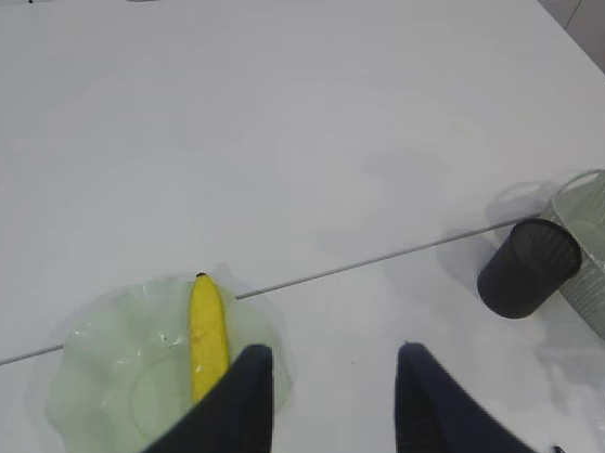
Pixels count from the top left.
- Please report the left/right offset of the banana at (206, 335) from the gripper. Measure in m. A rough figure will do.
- Left 0.13m
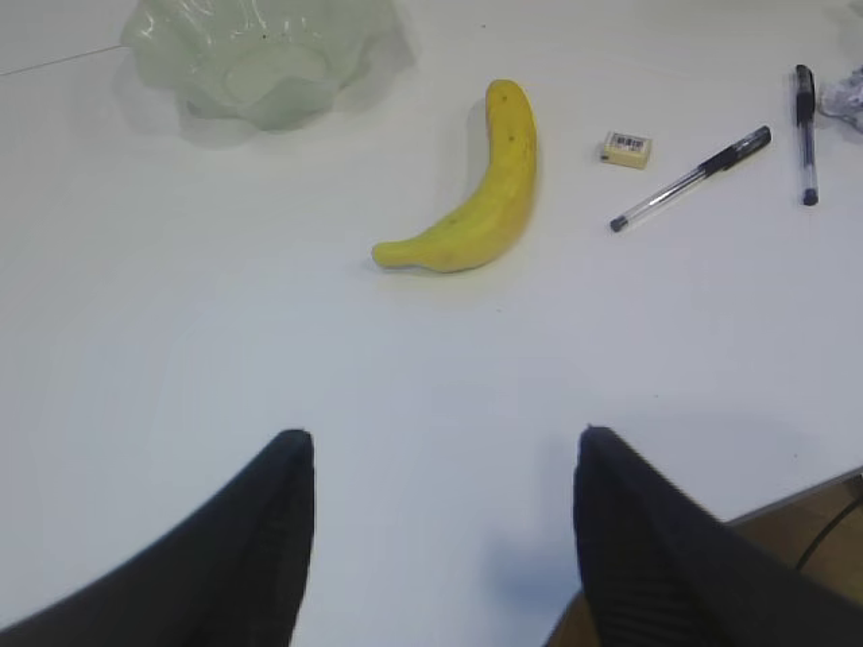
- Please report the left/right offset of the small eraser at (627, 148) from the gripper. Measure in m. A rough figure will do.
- Right 0.14m
